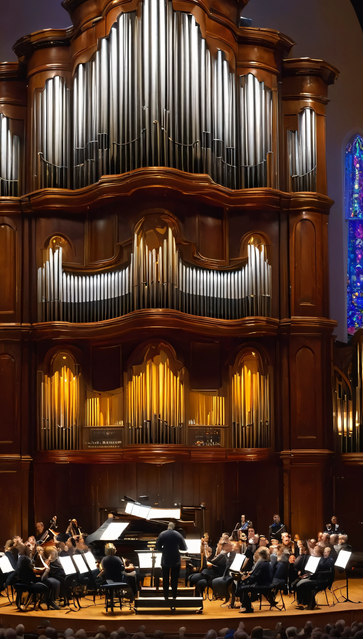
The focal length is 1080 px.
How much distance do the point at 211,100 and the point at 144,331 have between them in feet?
14.6

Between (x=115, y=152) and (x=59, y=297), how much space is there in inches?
110

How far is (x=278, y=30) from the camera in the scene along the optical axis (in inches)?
894

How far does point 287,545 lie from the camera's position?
1656cm

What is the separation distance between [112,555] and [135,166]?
706 cm

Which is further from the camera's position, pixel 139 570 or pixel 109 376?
pixel 109 376

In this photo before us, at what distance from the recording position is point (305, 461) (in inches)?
761

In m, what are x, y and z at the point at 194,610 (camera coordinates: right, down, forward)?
(0.18, 4.03, 15.26)

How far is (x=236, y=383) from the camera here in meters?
19.5

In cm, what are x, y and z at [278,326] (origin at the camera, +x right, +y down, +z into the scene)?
(173, 13, 1945)

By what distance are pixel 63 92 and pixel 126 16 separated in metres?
1.86

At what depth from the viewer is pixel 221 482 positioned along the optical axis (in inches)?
775

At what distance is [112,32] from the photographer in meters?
19.6

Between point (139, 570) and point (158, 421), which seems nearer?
point (139, 570)

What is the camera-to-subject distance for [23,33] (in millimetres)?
22696

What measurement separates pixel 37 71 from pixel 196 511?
864 cm

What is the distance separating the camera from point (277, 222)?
65.7 feet

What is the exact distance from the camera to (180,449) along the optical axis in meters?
18.6

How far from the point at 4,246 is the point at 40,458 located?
3977mm

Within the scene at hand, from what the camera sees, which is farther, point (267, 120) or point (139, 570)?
point (267, 120)

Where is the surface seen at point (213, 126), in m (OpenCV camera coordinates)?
(0.59, -3.50, 19.50)
